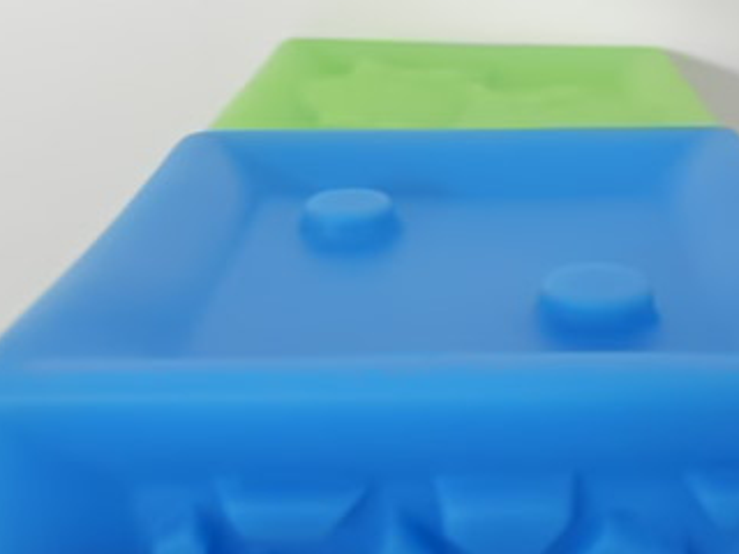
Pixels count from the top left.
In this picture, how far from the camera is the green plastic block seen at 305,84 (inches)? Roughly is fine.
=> 5 in from the camera.
